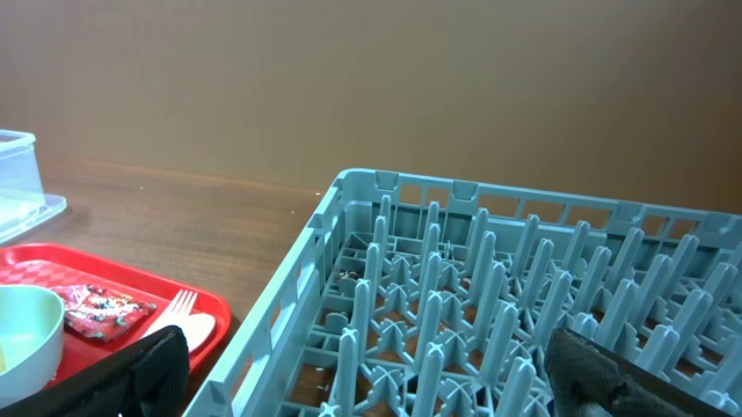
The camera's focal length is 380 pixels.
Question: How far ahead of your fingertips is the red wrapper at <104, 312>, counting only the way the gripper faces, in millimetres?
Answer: approx. 196 mm

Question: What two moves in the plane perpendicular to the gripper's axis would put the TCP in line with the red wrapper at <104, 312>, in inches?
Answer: 9.5 in to the left, 6.2 in down

